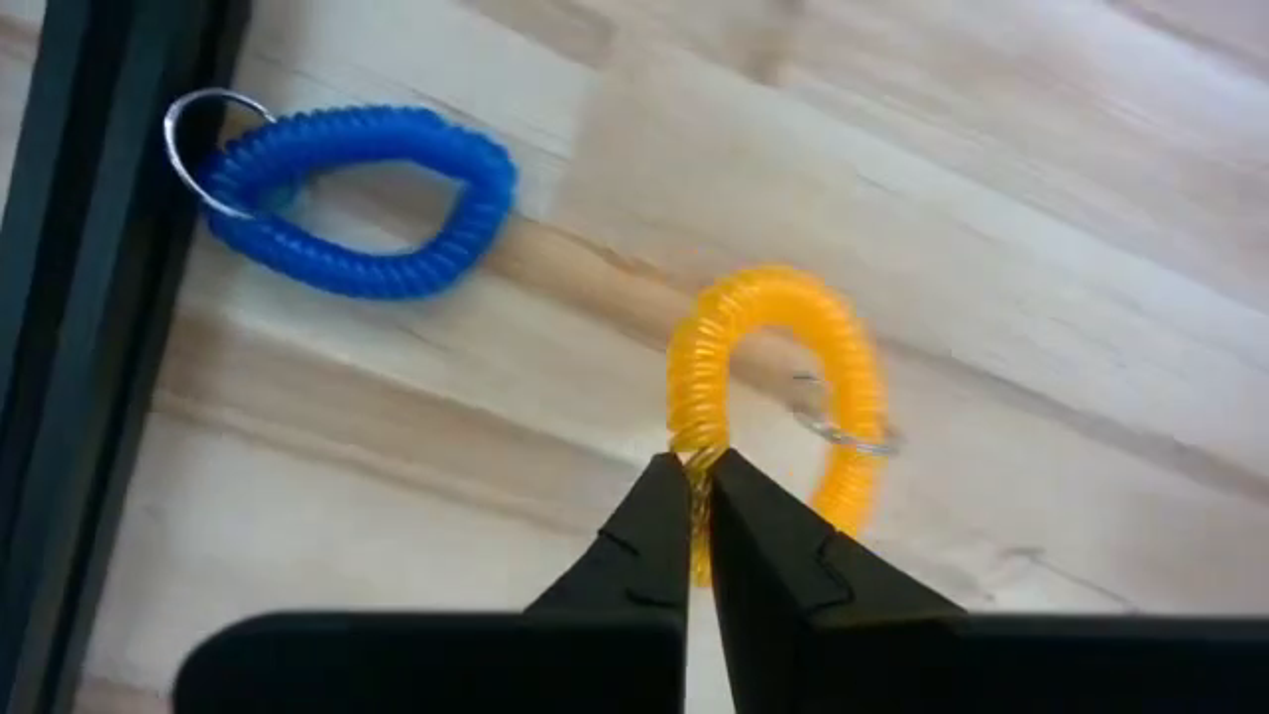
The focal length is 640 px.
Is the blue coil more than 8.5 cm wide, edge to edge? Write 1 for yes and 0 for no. 0
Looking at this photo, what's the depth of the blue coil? Close to 12.2 cm.
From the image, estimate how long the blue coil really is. close to 5.4 cm
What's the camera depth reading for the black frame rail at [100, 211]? Approximately 11.2 cm.
